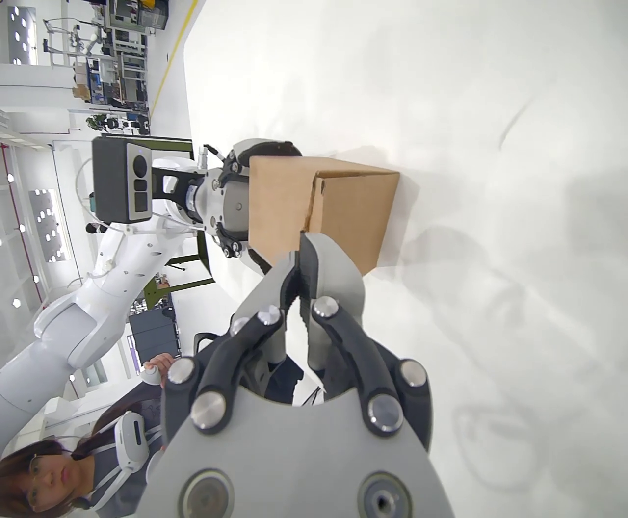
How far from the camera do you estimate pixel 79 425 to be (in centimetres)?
352.7

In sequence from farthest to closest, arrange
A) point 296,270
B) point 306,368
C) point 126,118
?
point 126,118, point 306,368, point 296,270

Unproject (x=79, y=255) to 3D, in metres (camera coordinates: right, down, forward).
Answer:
(-5.093, 0.224, 4.957)

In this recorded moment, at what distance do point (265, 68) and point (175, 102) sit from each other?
3.460 meters

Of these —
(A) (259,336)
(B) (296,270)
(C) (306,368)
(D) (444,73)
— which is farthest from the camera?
(C) (306,368)

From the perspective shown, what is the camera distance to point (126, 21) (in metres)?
3.001

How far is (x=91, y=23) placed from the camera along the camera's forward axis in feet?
10.502

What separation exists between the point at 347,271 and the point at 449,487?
0.807ft

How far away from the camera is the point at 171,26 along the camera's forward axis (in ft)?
8.641

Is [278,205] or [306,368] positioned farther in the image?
[306,368]

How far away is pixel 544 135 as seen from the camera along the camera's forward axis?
0.104 metres

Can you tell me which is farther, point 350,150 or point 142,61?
point 142,61

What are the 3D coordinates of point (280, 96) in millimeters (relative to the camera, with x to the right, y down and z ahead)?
(-31, -176, 270)

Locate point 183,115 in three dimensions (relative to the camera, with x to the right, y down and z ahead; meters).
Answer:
(-1.446, -1.545, 2.681)

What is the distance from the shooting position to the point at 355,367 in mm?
66

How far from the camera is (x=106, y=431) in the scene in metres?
0.613

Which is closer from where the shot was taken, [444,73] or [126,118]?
[444,73]

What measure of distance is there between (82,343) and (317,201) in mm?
466

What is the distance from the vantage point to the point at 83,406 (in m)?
3.749

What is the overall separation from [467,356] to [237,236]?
0.214 m

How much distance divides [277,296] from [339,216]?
6.7cm

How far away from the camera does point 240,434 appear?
51 mm

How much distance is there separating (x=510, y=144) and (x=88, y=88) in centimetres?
621.8
